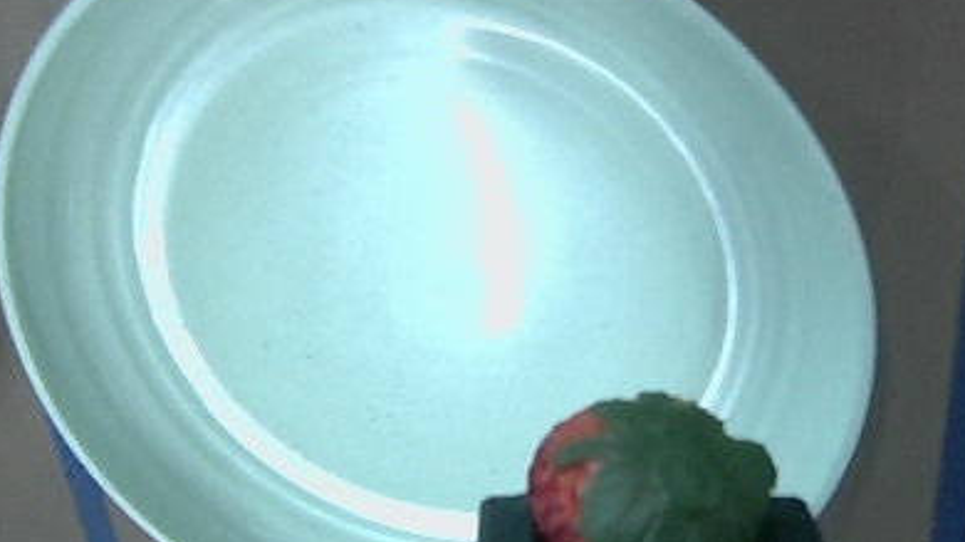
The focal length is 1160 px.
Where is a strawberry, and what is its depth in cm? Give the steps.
Pixel: (647, 501)
Opposite edges: (535, 529), (768, 497)
Span in pixels = √((768 - 535)² + (529 - 497)²) = 235 px
Physical span ≈ 2.8 cm
Distance from the camera = focal length × physical span / span in pixels = 1160 × 2.8 / 235 = 13.8 cm
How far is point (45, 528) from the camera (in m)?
0.340
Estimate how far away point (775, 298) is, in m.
0.255
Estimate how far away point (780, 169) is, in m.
0.235
